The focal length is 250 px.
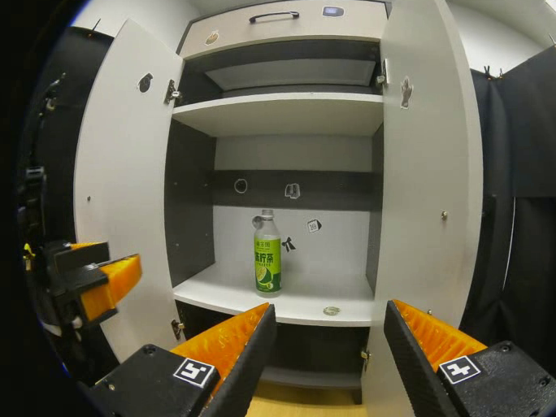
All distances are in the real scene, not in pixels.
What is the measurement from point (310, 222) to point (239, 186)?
24.9cm

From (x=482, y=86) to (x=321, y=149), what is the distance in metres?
0.992

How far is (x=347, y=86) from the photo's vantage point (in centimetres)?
64.6

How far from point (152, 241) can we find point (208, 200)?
10.93 inches

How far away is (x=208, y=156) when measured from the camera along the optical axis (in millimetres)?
704

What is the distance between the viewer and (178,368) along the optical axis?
0.218 ft

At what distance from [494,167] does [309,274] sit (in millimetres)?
969

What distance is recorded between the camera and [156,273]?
46.7cm

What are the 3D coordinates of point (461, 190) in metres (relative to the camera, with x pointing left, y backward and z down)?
(-0.124, -0.134, -0.016)

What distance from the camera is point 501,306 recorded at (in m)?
0.711

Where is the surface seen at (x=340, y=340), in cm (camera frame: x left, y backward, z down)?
(-16.2, -58.7, 42.4)

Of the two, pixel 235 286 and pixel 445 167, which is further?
pixel 235 286

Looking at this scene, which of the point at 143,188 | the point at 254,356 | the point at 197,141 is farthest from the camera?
the point at 197,141

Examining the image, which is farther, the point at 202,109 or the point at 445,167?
the point at 202,109

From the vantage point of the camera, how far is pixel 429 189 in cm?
19.4

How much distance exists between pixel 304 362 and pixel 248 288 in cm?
29.7

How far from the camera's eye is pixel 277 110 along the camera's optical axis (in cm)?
47.7

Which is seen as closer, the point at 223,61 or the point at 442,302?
the point at 442,302

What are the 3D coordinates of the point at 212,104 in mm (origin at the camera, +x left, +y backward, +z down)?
(145, -449, -242)

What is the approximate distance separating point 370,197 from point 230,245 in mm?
459

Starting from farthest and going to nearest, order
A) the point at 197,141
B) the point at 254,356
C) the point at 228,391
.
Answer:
the point at 197,141 > the point at 254,356 > the point at 228,391

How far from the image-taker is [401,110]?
0.275 metres

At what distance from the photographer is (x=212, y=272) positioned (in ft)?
2.204
